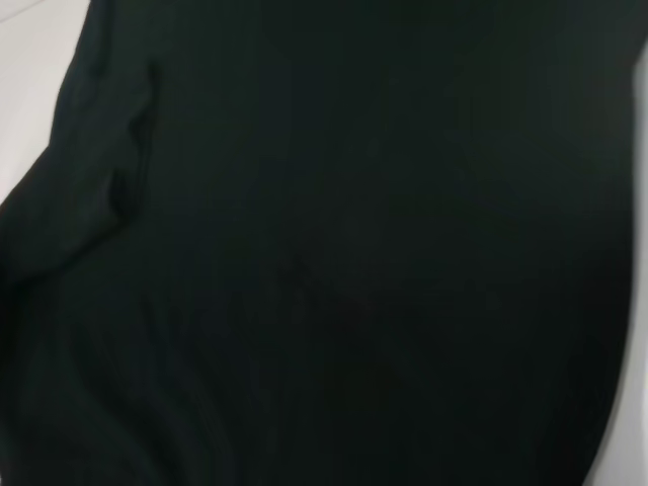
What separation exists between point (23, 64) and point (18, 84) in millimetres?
25

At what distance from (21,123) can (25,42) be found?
0.379 ft

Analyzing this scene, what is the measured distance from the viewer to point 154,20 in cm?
46.4

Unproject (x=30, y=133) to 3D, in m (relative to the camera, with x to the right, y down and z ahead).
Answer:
(-0.258, -0.096, 0.534)

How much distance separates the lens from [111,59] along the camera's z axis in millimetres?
485

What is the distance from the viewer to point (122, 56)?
47.7cm

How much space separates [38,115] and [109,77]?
100 mm

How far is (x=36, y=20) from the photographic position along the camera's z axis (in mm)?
617

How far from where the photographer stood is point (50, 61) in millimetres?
558

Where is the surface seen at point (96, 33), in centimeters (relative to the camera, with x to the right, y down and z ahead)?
(-19.2, -17.4, 51.1)

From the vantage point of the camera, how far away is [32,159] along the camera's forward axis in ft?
1.687

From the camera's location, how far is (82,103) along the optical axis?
0.492 meters

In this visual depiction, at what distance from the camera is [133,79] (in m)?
0.458

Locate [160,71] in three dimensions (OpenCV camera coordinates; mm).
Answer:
(-120, -123, 439)

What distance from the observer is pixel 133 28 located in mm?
477
